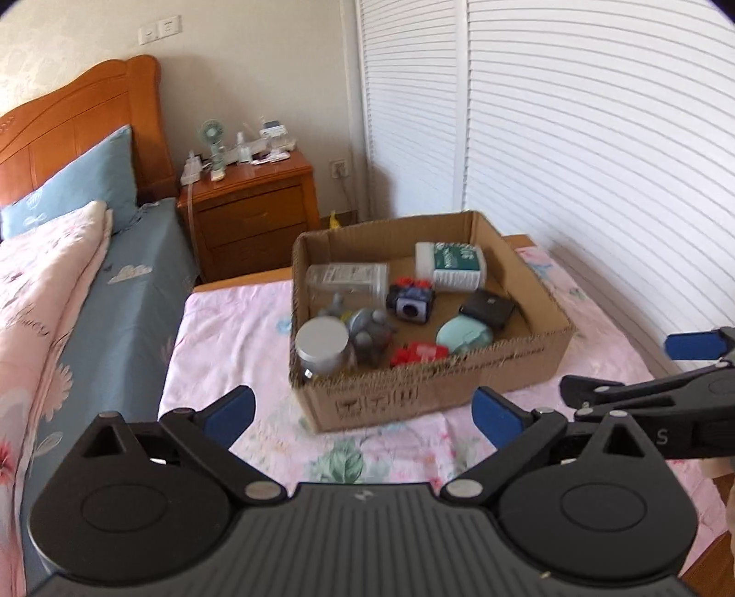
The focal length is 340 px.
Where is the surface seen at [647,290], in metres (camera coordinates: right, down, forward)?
(0.445, -0.028, 0.400)

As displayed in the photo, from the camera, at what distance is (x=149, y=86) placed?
0.871 meters

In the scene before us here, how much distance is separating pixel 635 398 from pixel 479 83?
2.455 feet

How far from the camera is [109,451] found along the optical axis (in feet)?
0.222

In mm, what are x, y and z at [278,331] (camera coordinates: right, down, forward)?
(-103, 29, 406)

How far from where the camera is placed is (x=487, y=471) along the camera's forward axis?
0.065 m

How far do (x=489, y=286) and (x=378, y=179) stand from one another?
1183 mm

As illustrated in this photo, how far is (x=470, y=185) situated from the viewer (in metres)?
0.792

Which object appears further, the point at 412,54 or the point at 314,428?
the point at 412,54

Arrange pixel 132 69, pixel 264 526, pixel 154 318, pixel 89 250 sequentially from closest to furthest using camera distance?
pixel 264 526, pixel 154 318, pixel 89 250, pixel 132 69

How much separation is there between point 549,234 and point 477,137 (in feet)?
0.961

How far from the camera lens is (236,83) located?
43.18 inches

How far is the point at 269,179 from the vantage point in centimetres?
104.7

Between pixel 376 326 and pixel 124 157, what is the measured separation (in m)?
1.151

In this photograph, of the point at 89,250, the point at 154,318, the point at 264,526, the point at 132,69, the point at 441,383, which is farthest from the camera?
the point at 132,69

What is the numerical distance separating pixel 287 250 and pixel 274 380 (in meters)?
0.969

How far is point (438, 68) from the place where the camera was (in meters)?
0.740

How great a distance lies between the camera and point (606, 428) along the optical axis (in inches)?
2.83

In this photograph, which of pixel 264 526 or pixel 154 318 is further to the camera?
pixel 154 318

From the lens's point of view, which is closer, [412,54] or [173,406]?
[173,406]

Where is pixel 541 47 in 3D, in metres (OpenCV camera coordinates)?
(0.314, -0.458, 0.410)

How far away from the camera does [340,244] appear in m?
0.451

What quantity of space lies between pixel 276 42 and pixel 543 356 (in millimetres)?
1451
